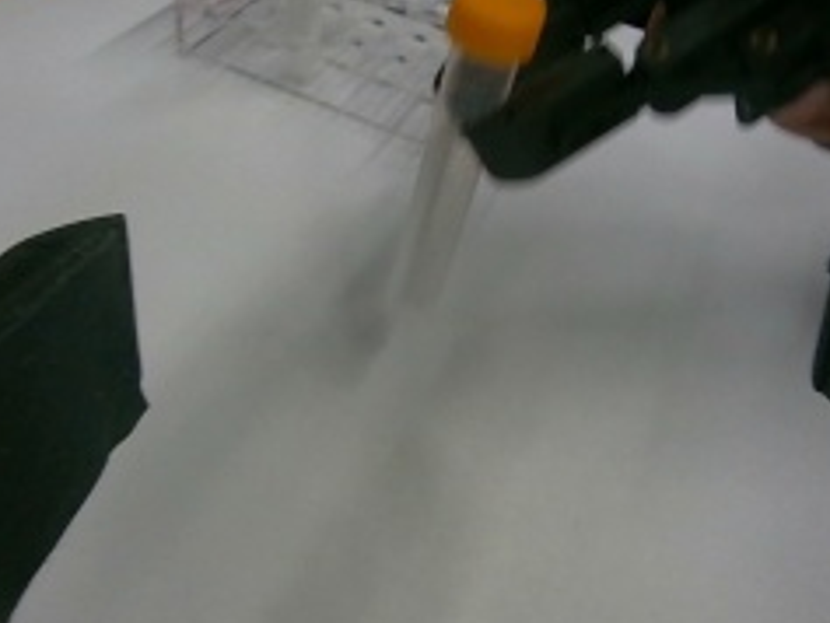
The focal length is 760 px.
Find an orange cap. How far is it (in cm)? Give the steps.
Position in the image: (495, 15)
Endpoints: (454, 5), (537, 32)
Size in the image = sqrt((537 - 454)**2 + (32 - 5)**2) = 87 px
Real size ~ 1.9 cm
Depth = focal length * real size / size in the image = 760 * 1.9 / 87 = 16.6 cm
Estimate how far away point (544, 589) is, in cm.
22.8
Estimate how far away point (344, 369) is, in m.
0.274
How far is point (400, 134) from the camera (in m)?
0.374
